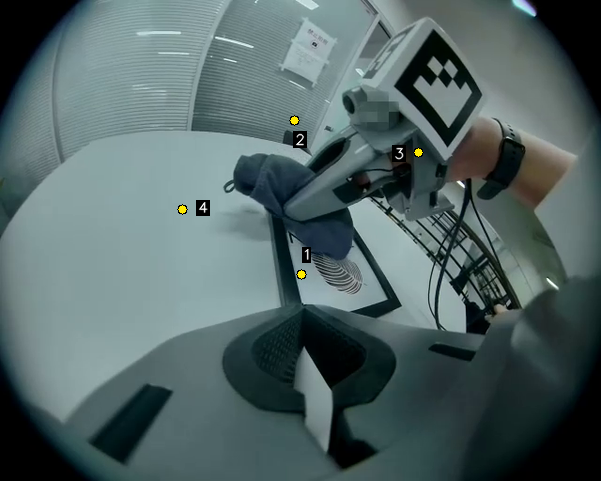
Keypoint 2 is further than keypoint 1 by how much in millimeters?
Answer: Taking keypoint 1 as the reference, keypoint 2 is farther away by 894 millimeters.
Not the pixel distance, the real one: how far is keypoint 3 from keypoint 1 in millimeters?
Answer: The straight-line distance between keypoint 3 and keypoint 1 is 137 millimeters.
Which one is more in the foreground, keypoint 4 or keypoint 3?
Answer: In the comparison between keypoint 4 and keypoint 3, the closer to the camera is keypoint 3.
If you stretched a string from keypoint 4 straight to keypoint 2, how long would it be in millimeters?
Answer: The estimated distance from keypoint 2 to keypoint 4 is 1339 millimeters.
